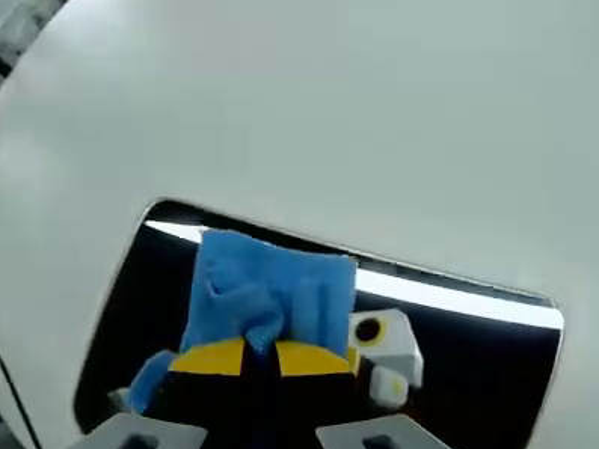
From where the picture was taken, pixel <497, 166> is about 144 millimetres away.
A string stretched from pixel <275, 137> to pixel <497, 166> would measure 127 millimetres.
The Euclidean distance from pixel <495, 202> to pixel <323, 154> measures 96 millimetres.
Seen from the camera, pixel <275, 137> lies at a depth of 178 millimetres.
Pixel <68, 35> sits 338 millimetres from the camera.
